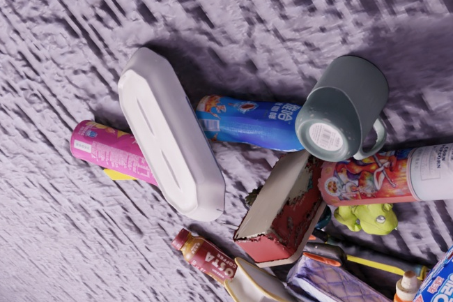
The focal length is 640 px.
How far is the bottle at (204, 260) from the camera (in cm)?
122.5
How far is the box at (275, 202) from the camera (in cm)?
87.9
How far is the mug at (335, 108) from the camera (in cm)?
75.6
